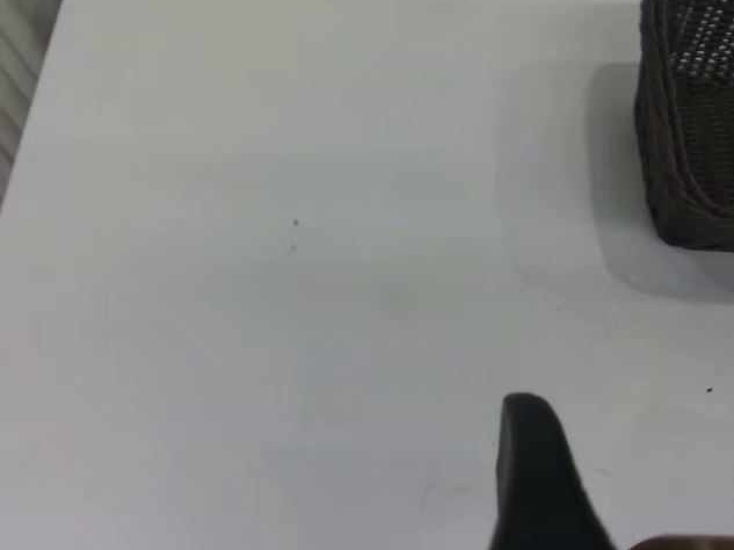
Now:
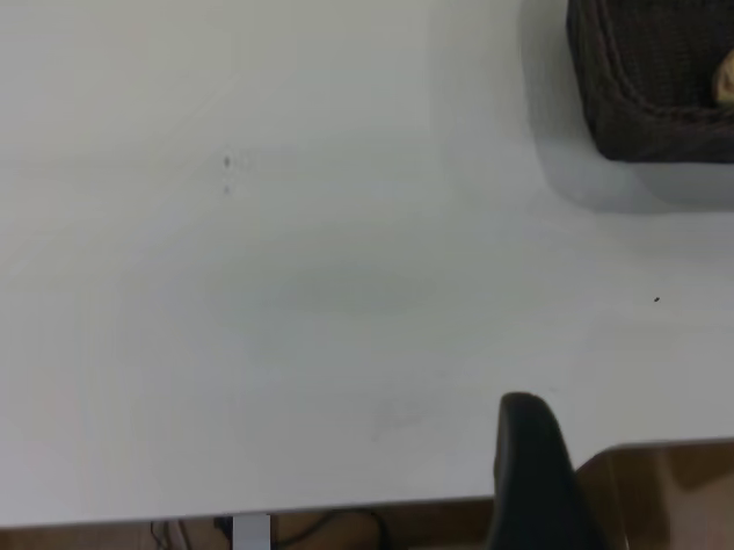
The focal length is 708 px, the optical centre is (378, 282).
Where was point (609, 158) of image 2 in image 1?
[669, 243]
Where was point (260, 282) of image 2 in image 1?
[318, 341]
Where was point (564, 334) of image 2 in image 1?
[613, 419]
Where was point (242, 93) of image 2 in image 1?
[316, 155]
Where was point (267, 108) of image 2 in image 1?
[337, 171]
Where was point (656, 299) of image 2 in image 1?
[709, 392]
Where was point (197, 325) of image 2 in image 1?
[256, 378]
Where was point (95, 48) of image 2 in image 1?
[182, 104]
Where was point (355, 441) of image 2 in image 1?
[399, 508]
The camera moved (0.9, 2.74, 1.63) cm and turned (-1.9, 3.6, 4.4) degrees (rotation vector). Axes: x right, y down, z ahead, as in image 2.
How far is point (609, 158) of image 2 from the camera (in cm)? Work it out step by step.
Same point in image 1: (669, 243)
Lens distortion: small
Without the rotation = (669, 243) rotated by (1.9, -3.6, -4.4) degrees = (614, 200)
Disparity in y = 200 - 158 = 42 px
Pixels from centre = 200 - 282 = -82 px
Depth = (focal length * move down - pixels from centre * move ahead) / disparity = (708 * 2.74 - (-82) * 1.63) / 42 = (1939.92 - (-133.66)) / 42 = 2073.58 / 42 = 49.4 cm
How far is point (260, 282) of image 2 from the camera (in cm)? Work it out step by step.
Same point in image 1: (318, 341)
Lens distortion: small
Without the rotation = (318, 341) rotated by (1.9, -3.6, -4.4) degrees = (277, 324)
Disparity in y = 324 - 282 = 42 px
Pixels from centre = 324 - 282 = 42 px
Depth = (focal length * move down - pixels from centre * move ahead) / disparity = (708 * 2.74 - 42 * 1.63) / 42 = (1939.92 - 68.46) / 42 = 1871.46 / 42 = 44.6 cm
